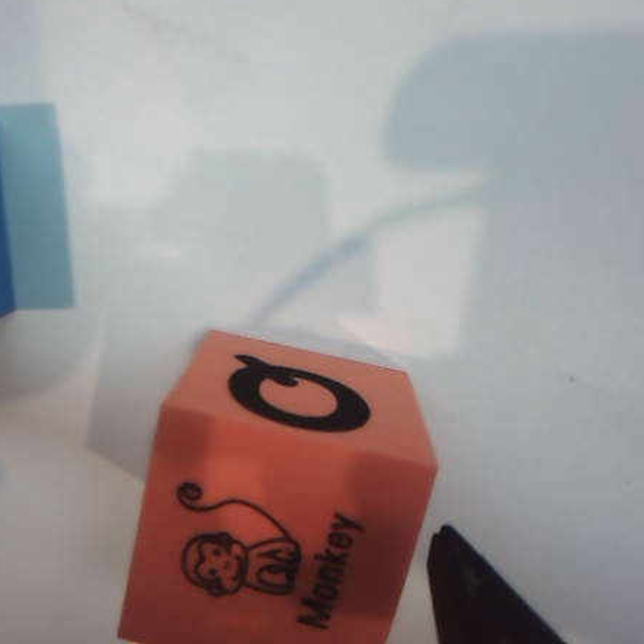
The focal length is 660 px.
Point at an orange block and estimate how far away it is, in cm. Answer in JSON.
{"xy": [279, 506], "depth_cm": 11.9}
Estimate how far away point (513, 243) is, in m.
0.15
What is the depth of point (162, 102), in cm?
15.7
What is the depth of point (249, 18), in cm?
15.0
